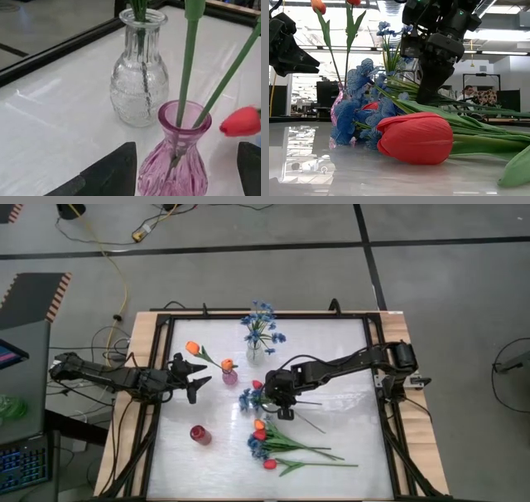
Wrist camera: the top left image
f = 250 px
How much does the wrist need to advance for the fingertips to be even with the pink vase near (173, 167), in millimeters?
70 mm
